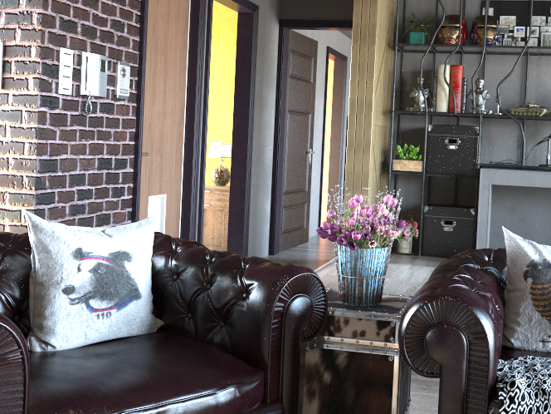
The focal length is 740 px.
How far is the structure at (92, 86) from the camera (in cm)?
448.0
